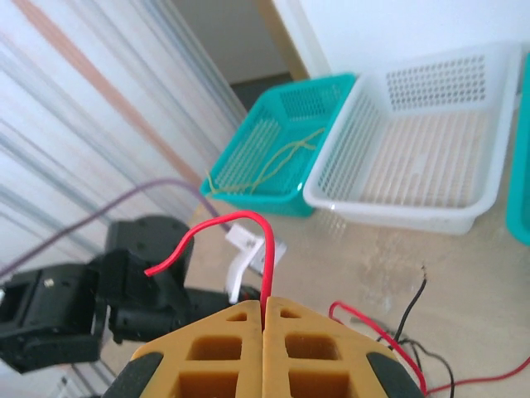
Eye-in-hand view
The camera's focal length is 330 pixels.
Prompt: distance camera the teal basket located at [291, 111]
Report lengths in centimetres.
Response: 84.3 centimetres

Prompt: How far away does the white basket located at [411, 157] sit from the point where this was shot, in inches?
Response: 23.4 inches

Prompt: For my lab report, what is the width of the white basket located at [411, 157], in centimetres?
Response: 27.8 centimetres

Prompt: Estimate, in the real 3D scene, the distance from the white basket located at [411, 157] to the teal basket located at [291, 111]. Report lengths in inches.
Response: 13.8 inches

